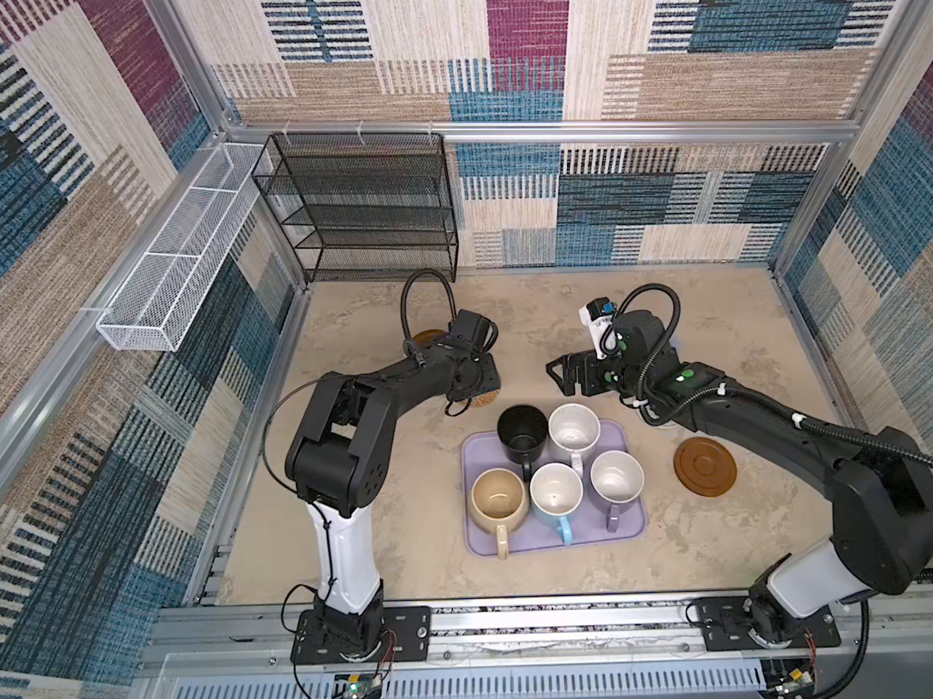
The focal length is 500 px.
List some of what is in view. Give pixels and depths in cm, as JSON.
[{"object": "black mug", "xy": [523, 433], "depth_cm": 93.1}, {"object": "white speckled mug", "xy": [574, 428], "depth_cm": 93.9}, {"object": "brown wooden coaster", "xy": [707, 467], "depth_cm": 90.2}, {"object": "aluminium front rail", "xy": [481, 630], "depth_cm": 76.2}, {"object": "white mug blue handle", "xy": [556, 491], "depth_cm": 86.8}, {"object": "white wire mesh basket", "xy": [153, 307], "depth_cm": 71.4}]
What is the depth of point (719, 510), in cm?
86.7
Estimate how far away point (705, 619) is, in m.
0.753
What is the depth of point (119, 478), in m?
0.707
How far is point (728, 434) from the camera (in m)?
0.592
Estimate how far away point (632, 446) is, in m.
0.940
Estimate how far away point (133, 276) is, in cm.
69.1
